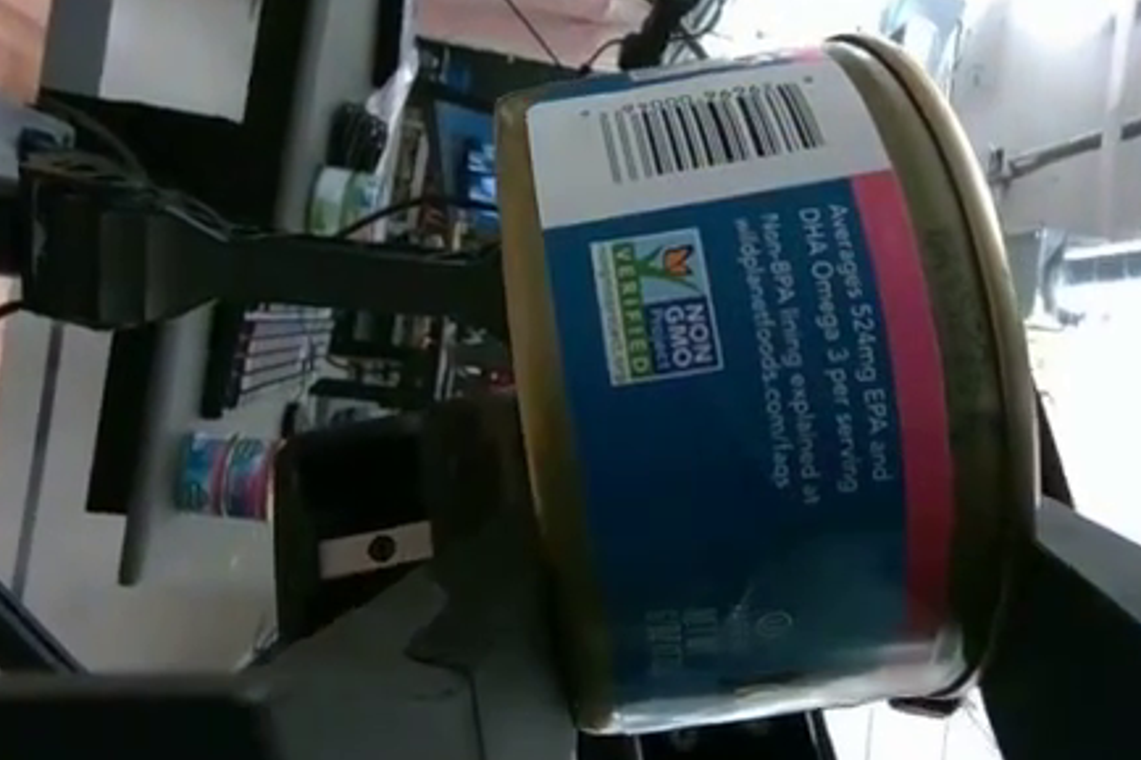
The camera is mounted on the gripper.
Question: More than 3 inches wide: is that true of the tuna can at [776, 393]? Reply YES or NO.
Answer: NO.

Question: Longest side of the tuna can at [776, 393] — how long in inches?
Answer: 2.8 inches.

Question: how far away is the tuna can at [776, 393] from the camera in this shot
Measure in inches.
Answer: 3.1 inches.

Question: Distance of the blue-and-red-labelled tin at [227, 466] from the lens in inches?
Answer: 32.6 inches.

